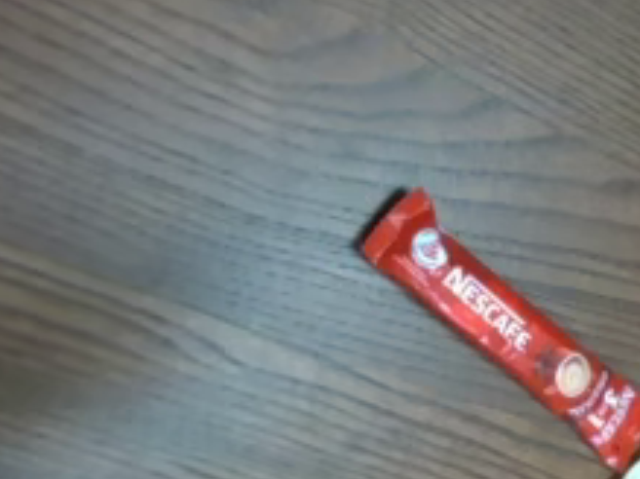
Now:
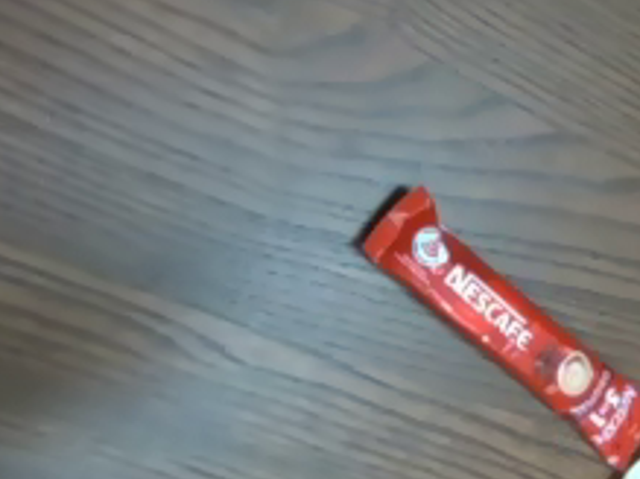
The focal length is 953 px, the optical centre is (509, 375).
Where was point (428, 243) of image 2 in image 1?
[426, 245]
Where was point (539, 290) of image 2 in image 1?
[536, 291]
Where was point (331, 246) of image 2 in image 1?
[330, 248]
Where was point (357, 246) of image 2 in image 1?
[356, 248]
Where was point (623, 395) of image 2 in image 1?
[622, 396]
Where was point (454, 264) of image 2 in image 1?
[453, 265]
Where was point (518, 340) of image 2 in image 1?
[517, 341]
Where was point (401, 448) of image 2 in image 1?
[400, 449]
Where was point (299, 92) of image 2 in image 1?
[298, 94]
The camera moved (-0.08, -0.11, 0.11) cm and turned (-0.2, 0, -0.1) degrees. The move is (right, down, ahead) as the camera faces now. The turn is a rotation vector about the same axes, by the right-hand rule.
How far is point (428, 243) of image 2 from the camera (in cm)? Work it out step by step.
Same point in image 1: (426, 245)
Lens distortion: small
Without the rotation = (426, 245) rotated by (0.2, 0, 0.1) degrees = (426, 241)
Disparity in x = 426 - 428 = -2 px, too small to triangulate
Depth by eye ≈ 36.6 cm
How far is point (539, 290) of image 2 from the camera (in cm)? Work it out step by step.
Same point in image 1: (536, 291)
Lens distortion: small
Without the rotation = (536, 291) rotated by (0.2, 0, 0.1) degrees = (536, 288)
Disparity in x = 536 - 539 = -3 px, too small to triangulate
Depth by eye ≈ 40.4 cm
